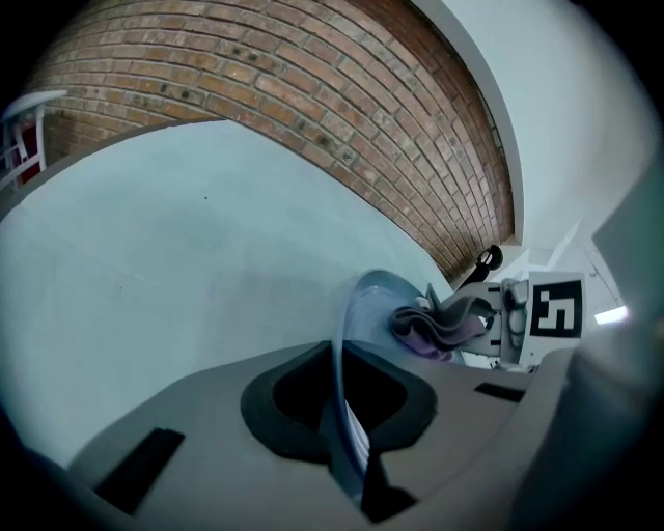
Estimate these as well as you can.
The distance from the camera to the surface at (385,151) comes out to 473 millimeters.
The distance from the camera to the surface at (449,151) is 467 millimeters.
The camera is separated from the surface at (226,289) by 100 millimeters.
